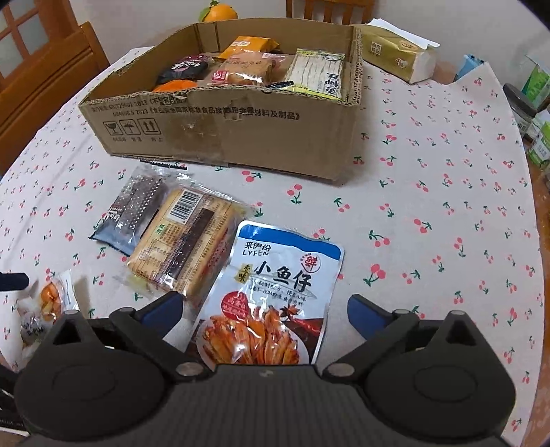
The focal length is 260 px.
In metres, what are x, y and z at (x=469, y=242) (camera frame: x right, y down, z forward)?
(0.174, 0.006, 0.170)

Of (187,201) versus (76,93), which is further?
(76,93)

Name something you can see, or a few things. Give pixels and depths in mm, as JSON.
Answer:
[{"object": "counter", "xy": [447, 206], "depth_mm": 187}, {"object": "biscuit pack", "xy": [186, 244], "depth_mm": 161}, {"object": "cardboard box", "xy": [220, 127], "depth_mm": 173}, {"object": "fish pouch", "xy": [275, 296], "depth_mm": 155}]

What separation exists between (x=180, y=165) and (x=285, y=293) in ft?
0.491

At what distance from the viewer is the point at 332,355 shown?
5.57 inches

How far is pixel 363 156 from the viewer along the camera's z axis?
0.215 m

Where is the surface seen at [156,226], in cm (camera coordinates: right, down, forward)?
(-7.8, -0.7, 16.8)

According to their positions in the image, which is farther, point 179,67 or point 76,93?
point 76,93

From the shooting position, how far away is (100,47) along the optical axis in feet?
1.237

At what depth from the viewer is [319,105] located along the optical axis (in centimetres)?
13.7

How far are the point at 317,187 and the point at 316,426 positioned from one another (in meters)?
0.181

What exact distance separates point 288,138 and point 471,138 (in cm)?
26.6

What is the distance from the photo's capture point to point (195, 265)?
0.506 ft

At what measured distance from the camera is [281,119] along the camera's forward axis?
15.4 centimetres

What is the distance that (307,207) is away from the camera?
7.54 inches

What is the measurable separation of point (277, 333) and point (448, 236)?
6.22 inches

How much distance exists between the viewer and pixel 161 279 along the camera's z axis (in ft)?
0.493
